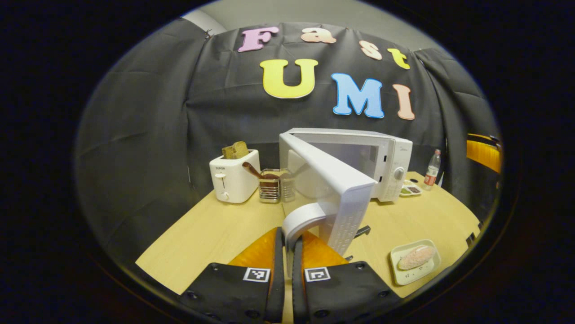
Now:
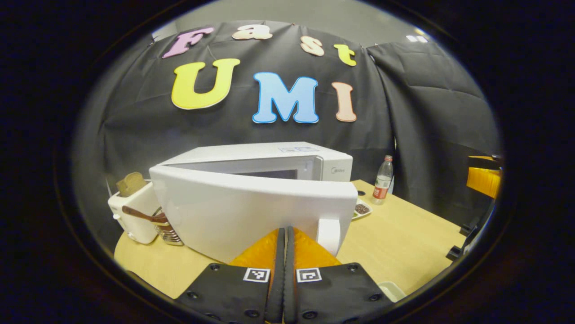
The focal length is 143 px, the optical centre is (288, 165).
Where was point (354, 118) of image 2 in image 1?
[412, 116]
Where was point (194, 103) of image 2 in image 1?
[286, 94]
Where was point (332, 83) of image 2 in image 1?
[393, 85]
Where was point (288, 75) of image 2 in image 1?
[357, 77]
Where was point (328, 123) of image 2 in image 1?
[391, 119]
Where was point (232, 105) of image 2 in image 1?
[315, 97]
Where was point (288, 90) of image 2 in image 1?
[359, 89]
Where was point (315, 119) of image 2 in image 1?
[381, 115]
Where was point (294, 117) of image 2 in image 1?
[365, 112]
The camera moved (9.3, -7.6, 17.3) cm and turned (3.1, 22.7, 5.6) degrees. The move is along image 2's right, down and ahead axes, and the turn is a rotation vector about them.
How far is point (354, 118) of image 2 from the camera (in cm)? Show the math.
Same point in image 1: (412, 116)
Lens distortion: too large to triangulate
Depth by eye ≈ 83.9 cm
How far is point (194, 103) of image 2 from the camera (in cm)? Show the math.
Same point in image 1: (286, 94)
Lens distortion: too large to triangulate
Depth by eye ≈ 52.0 cm
